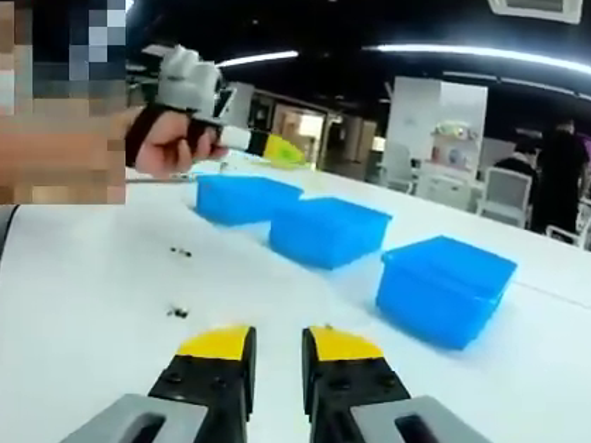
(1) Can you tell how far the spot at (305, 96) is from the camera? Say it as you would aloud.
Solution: Four hundred forty-four centimetres
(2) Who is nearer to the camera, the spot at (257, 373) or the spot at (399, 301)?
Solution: The spot at (257, 373)
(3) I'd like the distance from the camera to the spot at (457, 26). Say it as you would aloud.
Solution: Two hundred forty-three centimetres
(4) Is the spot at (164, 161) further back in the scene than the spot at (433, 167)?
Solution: No
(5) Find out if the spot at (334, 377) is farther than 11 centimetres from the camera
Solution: No
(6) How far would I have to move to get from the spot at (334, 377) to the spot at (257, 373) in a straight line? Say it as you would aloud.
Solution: Twelve centimetres
